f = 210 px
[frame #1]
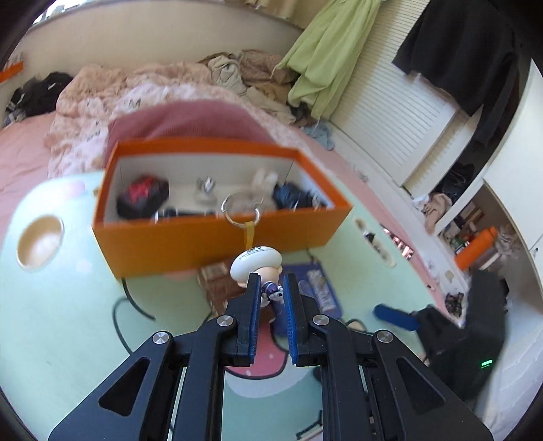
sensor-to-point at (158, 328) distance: 0.132 metres
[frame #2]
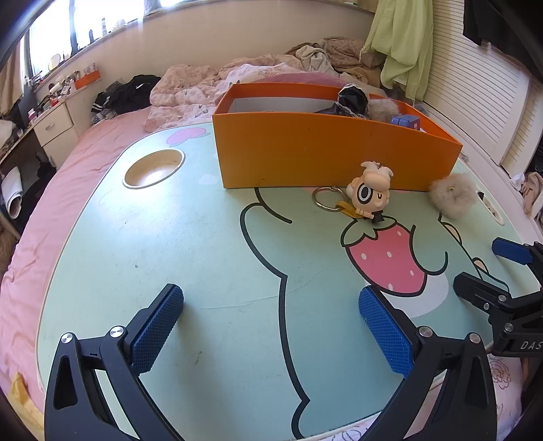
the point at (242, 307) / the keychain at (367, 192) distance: 0.112 metres
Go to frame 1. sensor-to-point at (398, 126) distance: 0.736 metres
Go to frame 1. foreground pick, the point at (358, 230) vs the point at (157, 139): The point at (157, 139)
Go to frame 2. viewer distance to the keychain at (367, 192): 0.135 metres
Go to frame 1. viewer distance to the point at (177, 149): 0.203 metres
